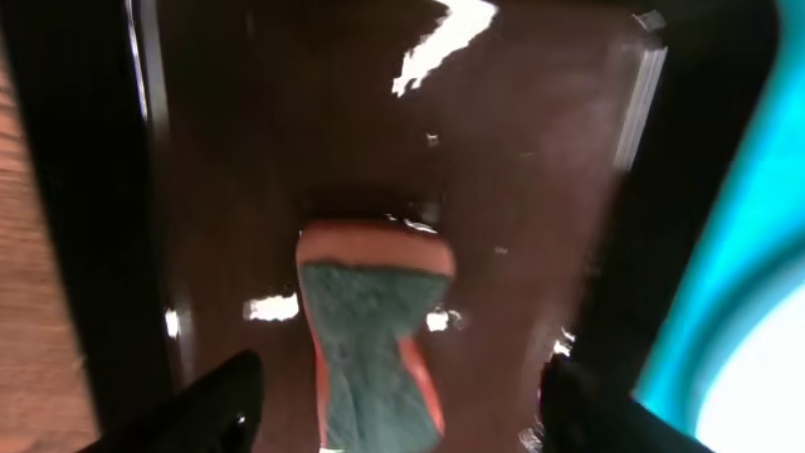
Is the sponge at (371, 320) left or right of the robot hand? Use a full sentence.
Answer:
The lateral correction needed for the sponge at (371, 320) is to the left.
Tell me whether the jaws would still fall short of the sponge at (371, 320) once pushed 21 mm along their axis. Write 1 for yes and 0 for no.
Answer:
1
